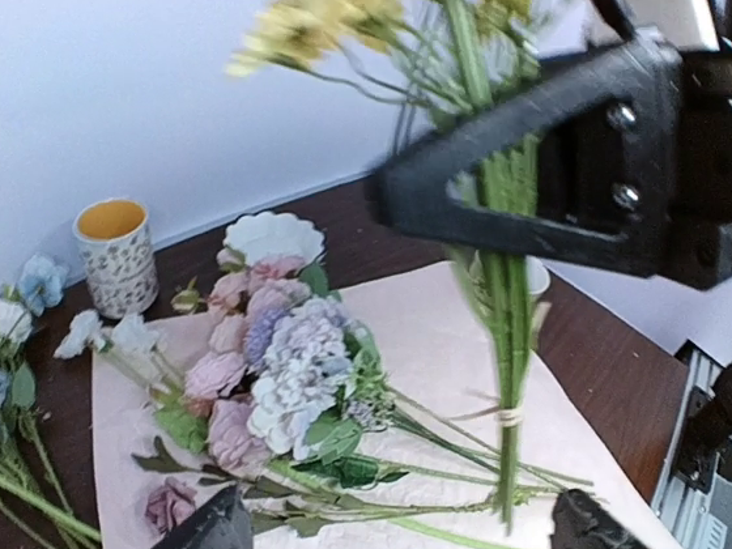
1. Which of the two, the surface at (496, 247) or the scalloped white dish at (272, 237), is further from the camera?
The scalloped white dish at (272, 237) is more distant.
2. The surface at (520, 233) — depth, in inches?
It's roughly 3.9 in from the lens.
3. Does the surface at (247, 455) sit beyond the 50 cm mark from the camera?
no
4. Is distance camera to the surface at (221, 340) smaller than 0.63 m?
yes
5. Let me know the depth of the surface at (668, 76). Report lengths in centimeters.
I'd estimate 8.5 cm.
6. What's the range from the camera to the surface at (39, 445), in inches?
Around 12.7 in.
